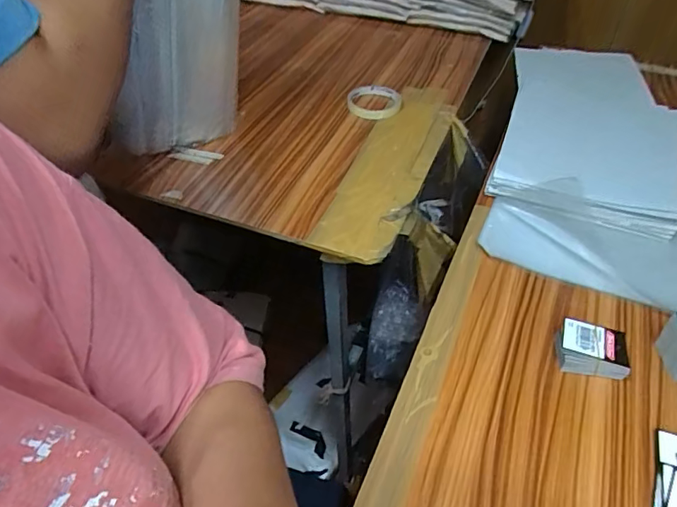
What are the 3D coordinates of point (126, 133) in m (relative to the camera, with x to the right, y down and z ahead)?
(-0.278, -0.158, 0.627)

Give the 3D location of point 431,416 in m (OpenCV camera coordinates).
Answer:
(0.076, 0.134, 0.393)

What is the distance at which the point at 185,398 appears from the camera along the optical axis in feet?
0.945

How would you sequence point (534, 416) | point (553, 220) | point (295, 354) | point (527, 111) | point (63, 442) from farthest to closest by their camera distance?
1. point (295, 354)
2. point (527, 111)
3. point (553, 220)
4. point (534, 416)
5. point (63, 442)

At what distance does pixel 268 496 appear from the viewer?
0.730ft

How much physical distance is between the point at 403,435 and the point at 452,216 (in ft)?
1.737

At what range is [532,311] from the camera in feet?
1.547

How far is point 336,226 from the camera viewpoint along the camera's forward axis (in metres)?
0.559

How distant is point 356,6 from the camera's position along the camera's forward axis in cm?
103.4

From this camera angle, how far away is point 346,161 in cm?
67.1

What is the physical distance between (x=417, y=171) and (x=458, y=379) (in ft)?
0.986

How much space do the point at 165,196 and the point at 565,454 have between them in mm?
516

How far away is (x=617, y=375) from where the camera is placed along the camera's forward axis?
40.4cm

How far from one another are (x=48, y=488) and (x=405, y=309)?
528 mm

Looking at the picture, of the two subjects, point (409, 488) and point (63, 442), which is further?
point (409, 488)

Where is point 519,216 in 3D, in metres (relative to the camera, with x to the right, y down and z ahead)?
(0.211, -0.043, 0.556)

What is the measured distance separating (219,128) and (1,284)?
532 mm

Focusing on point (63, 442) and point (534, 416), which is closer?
point (63, 442)

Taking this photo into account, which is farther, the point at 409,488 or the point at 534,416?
the point at 534,416

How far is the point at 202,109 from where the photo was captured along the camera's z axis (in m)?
0.649

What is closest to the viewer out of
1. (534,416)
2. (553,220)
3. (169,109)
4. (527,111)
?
(534,416)

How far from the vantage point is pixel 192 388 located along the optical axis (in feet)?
0.961

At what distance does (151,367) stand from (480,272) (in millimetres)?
354
